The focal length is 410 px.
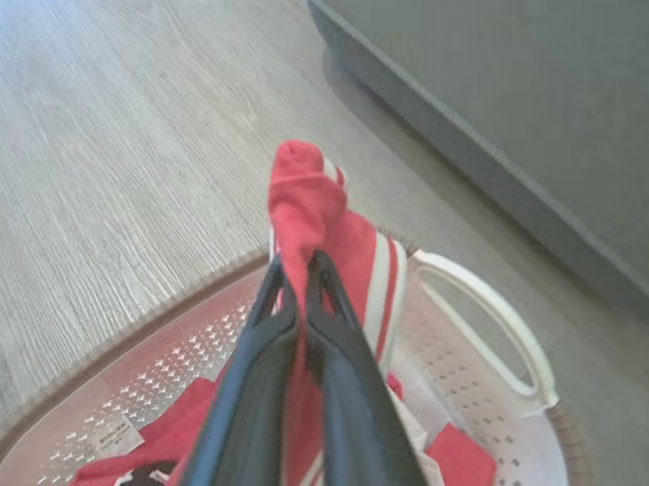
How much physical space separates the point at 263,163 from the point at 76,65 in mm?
280

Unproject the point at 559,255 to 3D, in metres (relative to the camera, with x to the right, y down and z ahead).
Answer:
(0.217, 0.011, 0.381)

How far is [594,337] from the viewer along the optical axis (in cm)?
43.0

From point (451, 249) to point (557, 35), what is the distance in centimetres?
24.1

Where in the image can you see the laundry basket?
(491, 318)

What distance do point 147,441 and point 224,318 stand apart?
0.10 meters

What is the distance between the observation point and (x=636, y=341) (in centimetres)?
43.4

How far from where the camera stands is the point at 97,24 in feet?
1.70

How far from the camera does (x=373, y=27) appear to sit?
368mm

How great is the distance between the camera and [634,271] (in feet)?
1.04

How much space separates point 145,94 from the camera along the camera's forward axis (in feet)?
1.58

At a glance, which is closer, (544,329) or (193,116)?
(544,329)

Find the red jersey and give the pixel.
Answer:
(306,204)

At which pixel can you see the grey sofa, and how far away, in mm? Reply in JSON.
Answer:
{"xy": [575, 91], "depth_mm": 270}

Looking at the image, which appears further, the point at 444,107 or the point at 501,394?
the point at 444,107

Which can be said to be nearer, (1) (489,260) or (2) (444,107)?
(2) (444,107)

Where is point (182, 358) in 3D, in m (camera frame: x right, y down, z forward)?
(-0.093, 0.075, 0.268)

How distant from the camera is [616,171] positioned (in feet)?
0.92

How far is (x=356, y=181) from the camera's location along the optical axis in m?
0.47

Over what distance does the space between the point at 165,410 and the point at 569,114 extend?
1.136 ft
